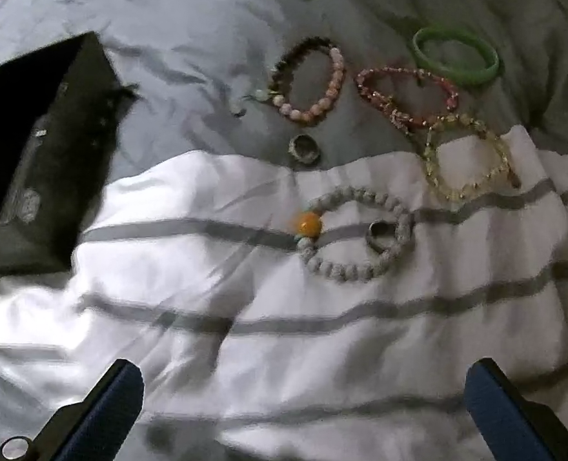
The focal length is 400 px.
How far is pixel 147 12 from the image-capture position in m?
0.336

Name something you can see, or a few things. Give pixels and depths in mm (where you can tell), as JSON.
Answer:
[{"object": "open black box", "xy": [20, 156], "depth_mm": 300}, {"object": "green bangle", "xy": [456, 55]}, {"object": "ring", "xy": [304, 147]}, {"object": "orange bead", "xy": [309, 225], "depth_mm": 234}]

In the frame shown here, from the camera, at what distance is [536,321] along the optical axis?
6.85 inches

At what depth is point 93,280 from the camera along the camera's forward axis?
194 millimetres

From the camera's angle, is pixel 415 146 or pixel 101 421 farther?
pixel 415 146

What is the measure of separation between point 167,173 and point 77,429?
0.584 feet

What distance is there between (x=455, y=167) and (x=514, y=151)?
4.3 centimetres

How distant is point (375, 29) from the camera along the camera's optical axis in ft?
0.947

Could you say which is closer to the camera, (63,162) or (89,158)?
(63,162)

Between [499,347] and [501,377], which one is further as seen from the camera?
[499,347]

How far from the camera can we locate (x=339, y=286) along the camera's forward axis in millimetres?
214

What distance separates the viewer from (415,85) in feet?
0.876

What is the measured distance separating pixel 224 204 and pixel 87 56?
0.166 metres

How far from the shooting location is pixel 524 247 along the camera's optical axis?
0.639 feet

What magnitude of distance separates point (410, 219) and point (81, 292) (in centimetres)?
18.7

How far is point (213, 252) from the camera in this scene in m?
0.215

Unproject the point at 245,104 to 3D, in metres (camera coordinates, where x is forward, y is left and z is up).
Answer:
(0.263, 0.027, 0.086)

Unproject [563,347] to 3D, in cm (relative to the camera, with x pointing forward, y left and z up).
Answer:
(16.5, -14.7, -6.0)
